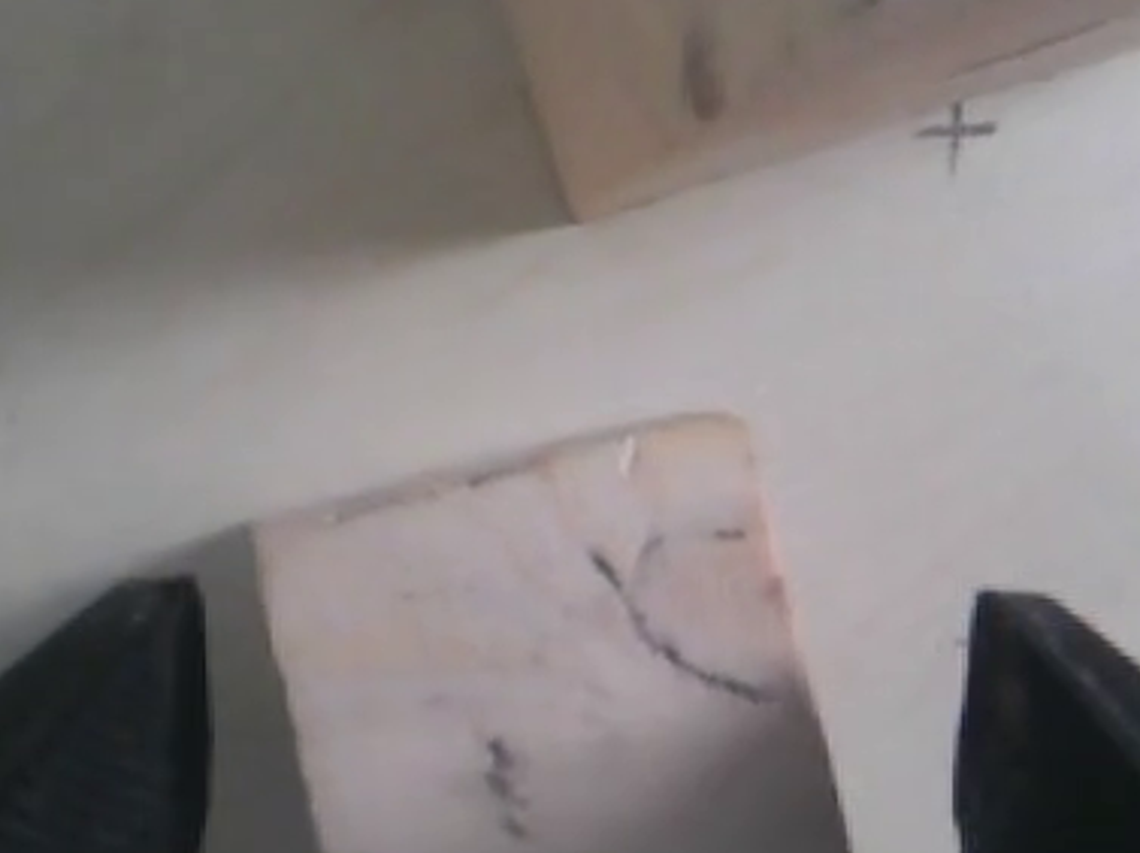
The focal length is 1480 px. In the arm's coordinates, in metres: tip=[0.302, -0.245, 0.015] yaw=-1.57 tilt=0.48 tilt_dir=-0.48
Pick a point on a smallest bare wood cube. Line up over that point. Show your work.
Smallest bare wood cube: at (530, 712)
Going straight down, the gripper lands at: (607, 695)
Error right in the image ≈ -0.007 m
Error up in the image ≈ 0.000 m
Image right, in the arm's axes = (cos(yaw), sin(yaw)) = (cos(-1.57), sin(-1.57)) = (0.001, -1.000)
Image up, in the arm's axes = (-sin(yaw), cos(yaw)) = (1.000, 0.001)
Move = error right × image right + error up × image up = -0.007 × (0.001, -1.000) + 0.000 × (1.000, 0.001) = (0.000, 0.007) m
Goal = tip + move = (0.302, -0.245) + (0.000, 0.007) = (0.302, -0.238) m
Distance to move = √(0.000² + 0.007²) = 0.007 m
Already lined up (within 0.02 m)? 0.007 < 0.02, so yes
